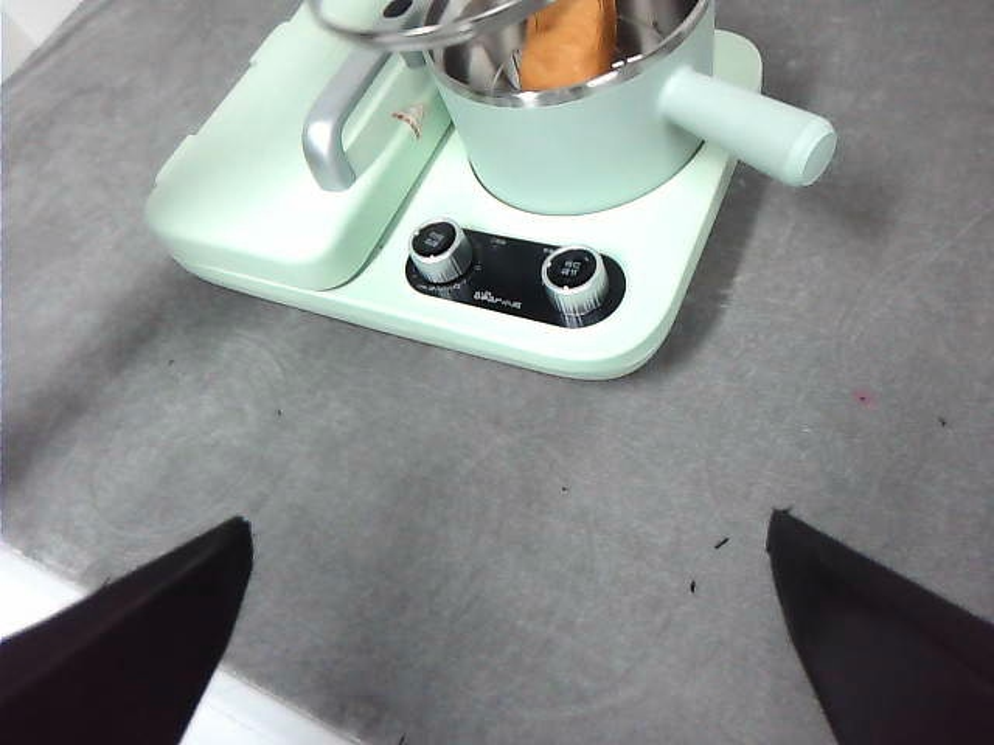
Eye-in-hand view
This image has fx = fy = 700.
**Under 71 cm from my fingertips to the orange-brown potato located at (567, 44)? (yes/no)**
yes

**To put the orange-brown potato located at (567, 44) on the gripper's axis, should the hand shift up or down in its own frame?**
up

